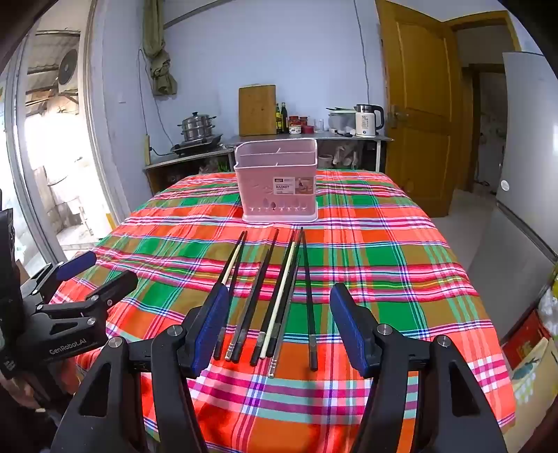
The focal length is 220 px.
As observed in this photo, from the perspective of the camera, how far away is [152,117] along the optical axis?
52.93 inches

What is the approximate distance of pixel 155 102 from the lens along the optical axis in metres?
1.333

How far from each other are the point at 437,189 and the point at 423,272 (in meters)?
1.876

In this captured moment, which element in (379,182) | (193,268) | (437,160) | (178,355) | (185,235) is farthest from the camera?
(437,160)

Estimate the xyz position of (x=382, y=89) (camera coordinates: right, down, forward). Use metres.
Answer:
(0.937, -1.288, 1.424)

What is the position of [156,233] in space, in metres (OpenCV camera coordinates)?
(-0.256, -0.001, 0.406)

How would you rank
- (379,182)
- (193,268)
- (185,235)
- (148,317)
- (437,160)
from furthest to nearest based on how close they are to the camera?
(437,160)
(379,182)
(185,235)
(193,268)
(148,317)

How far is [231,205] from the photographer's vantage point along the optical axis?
1.560 feet

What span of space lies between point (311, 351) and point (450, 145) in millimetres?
2071

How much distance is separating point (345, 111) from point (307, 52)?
0.662 metres

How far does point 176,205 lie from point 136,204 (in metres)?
1.139

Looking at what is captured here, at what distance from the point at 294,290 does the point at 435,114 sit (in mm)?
1878

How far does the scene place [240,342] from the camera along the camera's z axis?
0.200 metres

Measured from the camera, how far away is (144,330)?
20.9 centimetres

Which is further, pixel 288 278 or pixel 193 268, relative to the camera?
pixel 193 268

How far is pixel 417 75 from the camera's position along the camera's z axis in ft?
3.393

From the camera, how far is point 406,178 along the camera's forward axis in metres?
1.507

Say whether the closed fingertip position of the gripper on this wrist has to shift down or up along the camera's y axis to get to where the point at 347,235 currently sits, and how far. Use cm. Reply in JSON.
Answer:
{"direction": "up", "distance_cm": 3.4}

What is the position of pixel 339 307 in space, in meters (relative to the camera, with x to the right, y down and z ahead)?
(0.030, 0.035, 0.096)

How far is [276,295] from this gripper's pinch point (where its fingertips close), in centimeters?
12.9

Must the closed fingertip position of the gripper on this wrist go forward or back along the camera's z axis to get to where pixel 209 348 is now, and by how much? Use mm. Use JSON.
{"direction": "back", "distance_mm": 52}

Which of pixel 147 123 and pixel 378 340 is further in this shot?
pixel 147 123

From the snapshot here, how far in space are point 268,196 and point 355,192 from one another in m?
0.216

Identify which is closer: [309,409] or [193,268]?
[309,409]

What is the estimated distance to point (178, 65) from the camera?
1.327 metres

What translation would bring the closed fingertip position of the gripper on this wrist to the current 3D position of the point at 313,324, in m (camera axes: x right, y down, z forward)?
(0.037, 0.060, 0.084)

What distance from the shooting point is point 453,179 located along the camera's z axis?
58.40 inches
